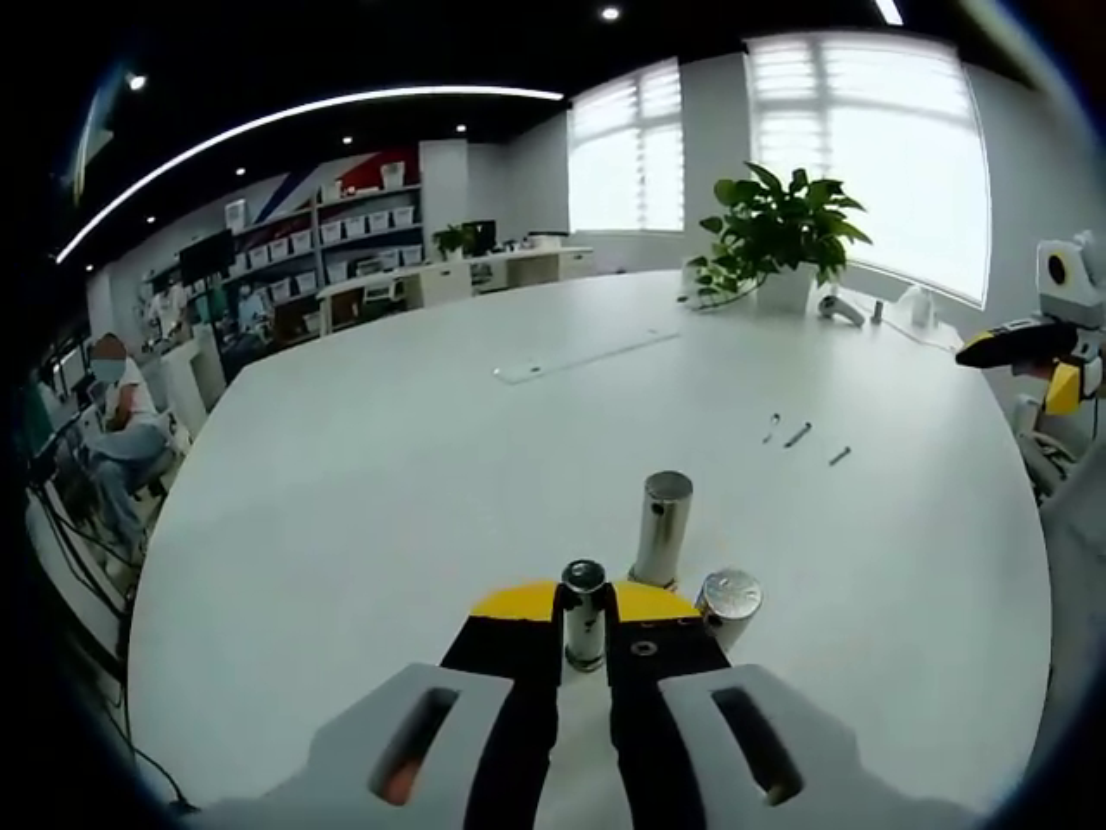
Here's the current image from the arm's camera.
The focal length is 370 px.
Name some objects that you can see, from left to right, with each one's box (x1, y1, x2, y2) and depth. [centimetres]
1. white storage bin: [296, 271, 318, 296]; 348.5 cm
2. white desk: [316, 247, 594, 337]; 248.6 cm
3. white storage bin: [368, 211, 389, 233]; 371.9 cm
4. white storage bin: [382, 161, 404, 190]; 354.9 cm
5. white storage bin: [392, 206, 415, 228]; 389.4 cm
6. white storage bin: [399, 246, 423, 266]; 418.9 cm
7. green potted plant: [432, 225, 475, 261]; 284.8 cm
8. green potted plant: [688, 163, 871, 313]; 64.2 cm

